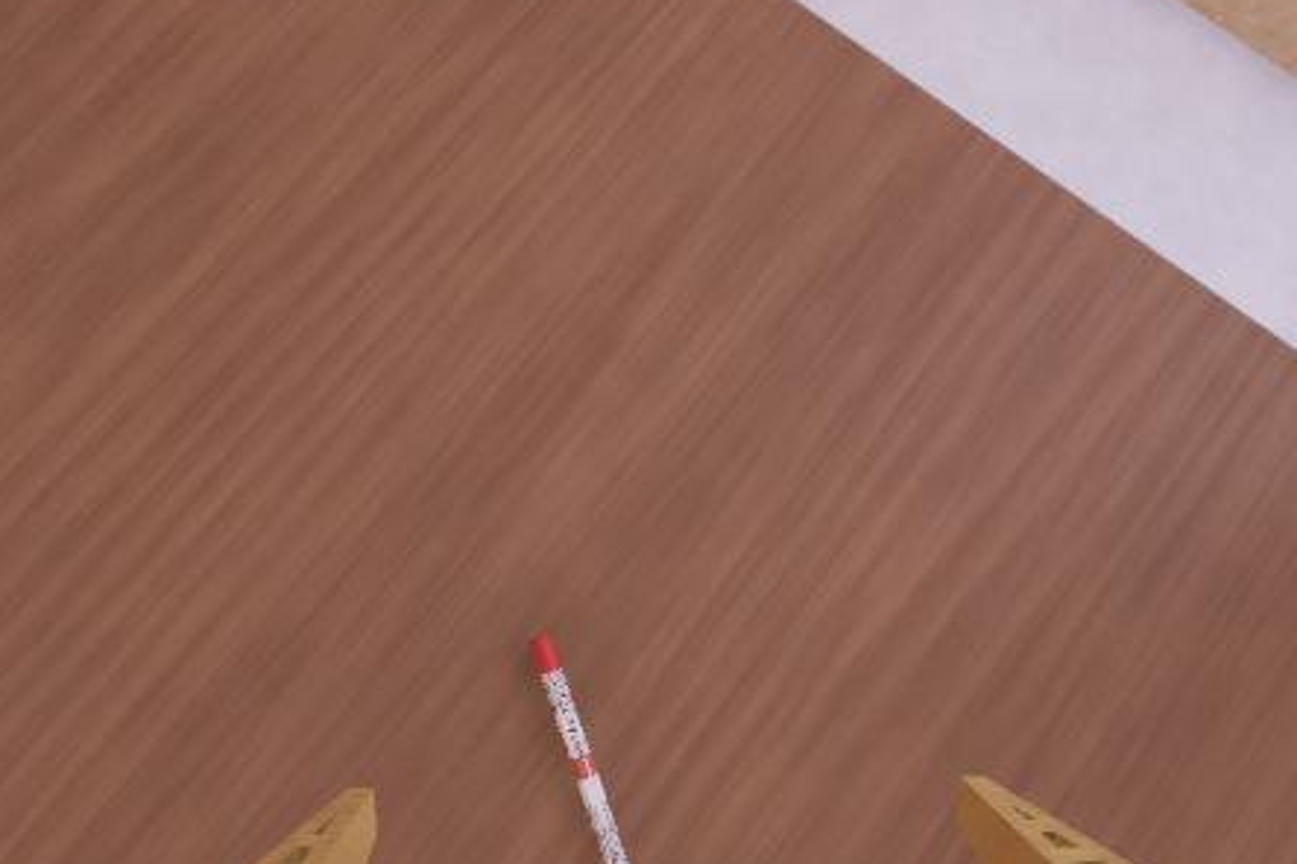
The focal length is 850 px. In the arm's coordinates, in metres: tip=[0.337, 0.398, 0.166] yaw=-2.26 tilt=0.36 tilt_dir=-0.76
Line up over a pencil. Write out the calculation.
Pencil: at (598, 809)
Where the gripper would land: (626, 721)
Gap right in the image ≈ -0.011 m
Gap up in the image ≈ -0.028 m
Image right, in the arm's axes = (cos(yaw), sin(yaw)) = (cos(-2.26), sin(-2.26)) = (-0.636, -0.772)
Image up, in the arm's axes = (-sin(yaw), cos(yaw)) = (0.772, -0.636)
Move = gap right × image right + gap up × image up = -0.011 × (-0.636, -0.772) + (-0.028) × (0.772, -0.636) = (-0.015, 0.026) m
New position = tip + move = (0.337, 0.398) + (-0.015, 0.026) = (0.322, 0.424) m
Distance to move = √((-0.015)² + 0.026²) = 0.030 m
Already lined up (within 0.02 m)? 0.030 ≥ 0.02, so no
